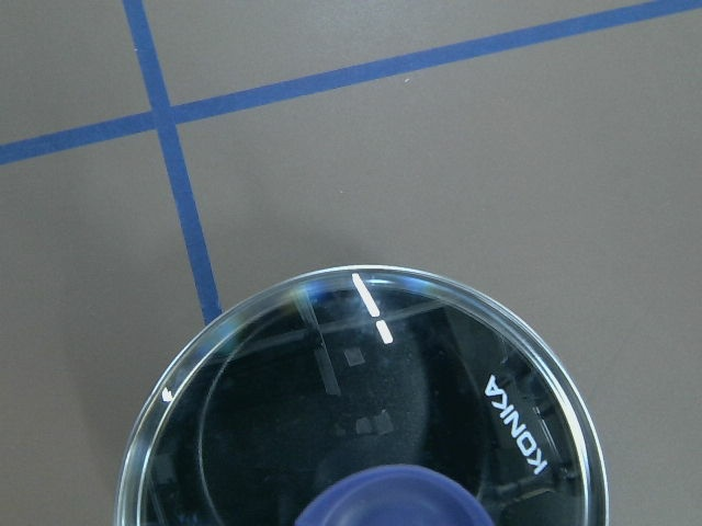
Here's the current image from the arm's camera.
| distance camera to the surface at (x=609, y=392) (inches) | 11 |
| camera-to-surface at (x=686, y=237) distance (inches) | 12 |
| estimated depth of the surface at (x=217, y=115) (inches) | 11 |
| range the surface at (x=257, y=80) to the surface at (x=495, y=81) (inches) | 5 |
